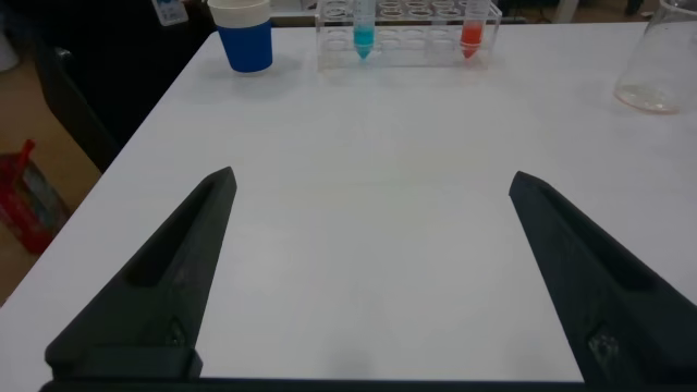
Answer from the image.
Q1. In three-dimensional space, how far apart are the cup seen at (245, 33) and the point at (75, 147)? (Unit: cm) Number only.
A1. 163.3

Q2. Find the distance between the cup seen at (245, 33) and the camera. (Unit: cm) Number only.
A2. 43.4

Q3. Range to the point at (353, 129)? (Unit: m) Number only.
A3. 0.389

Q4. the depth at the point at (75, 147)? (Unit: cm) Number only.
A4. 162.0

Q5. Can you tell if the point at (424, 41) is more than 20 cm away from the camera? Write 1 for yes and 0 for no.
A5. 1

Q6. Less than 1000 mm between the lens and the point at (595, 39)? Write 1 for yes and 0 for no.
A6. 1

